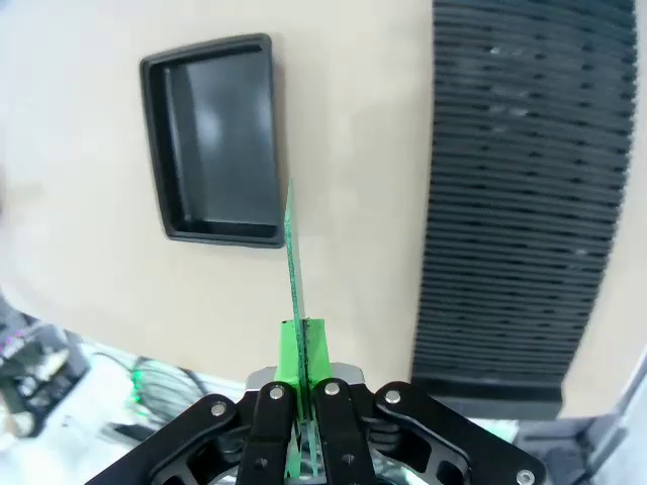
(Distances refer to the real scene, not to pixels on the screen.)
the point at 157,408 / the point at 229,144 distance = 81.0 cm.
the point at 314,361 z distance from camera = 12.1 cm.
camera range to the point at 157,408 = 84.1 cm.
